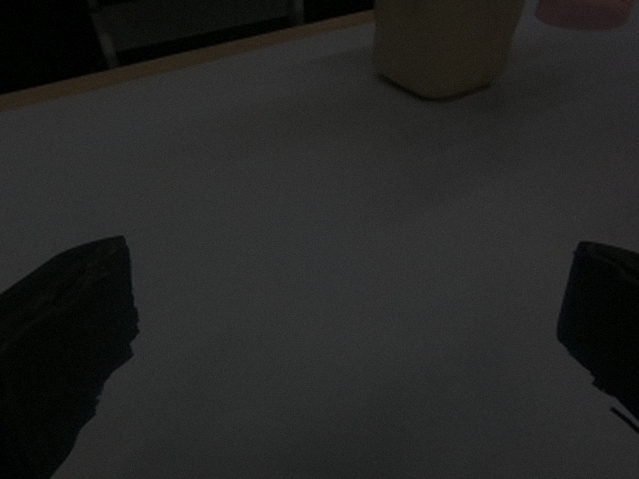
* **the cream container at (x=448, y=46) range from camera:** 29 centimeters
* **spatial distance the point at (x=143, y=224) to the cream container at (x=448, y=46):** 22 centimeters
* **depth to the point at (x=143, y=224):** 22 centimeters
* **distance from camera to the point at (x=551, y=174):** 25 centimeters
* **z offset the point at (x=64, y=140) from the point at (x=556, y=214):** 7 centimeters
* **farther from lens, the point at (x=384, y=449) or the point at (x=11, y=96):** the point at (x=11, y=96)
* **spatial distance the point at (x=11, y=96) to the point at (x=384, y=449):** 45 centimeters
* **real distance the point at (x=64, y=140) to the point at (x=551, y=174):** 31 centimeters
